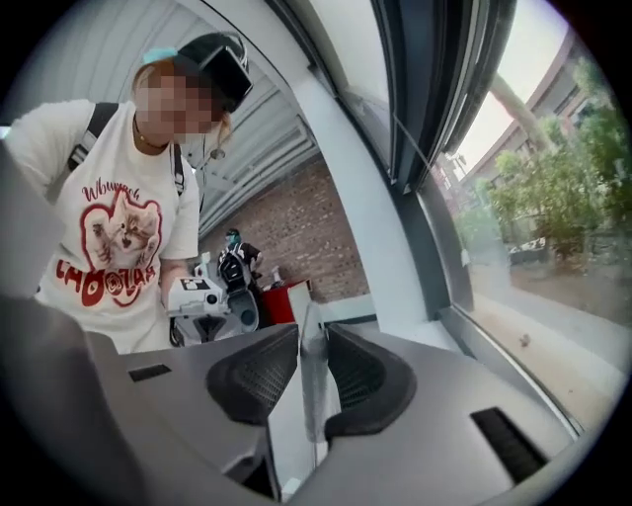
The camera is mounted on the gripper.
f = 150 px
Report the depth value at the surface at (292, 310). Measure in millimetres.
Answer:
I'd estimate 1580 millimetres.
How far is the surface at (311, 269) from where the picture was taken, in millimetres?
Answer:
2193 millimetres from the camera.
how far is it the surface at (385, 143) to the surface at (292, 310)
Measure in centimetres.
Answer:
I get 165.7 centimetres.
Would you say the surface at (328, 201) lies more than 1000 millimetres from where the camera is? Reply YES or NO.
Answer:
YES
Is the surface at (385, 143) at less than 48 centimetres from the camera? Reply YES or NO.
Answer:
NO
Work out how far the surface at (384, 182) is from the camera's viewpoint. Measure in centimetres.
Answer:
71.3 centimetres, roughly.
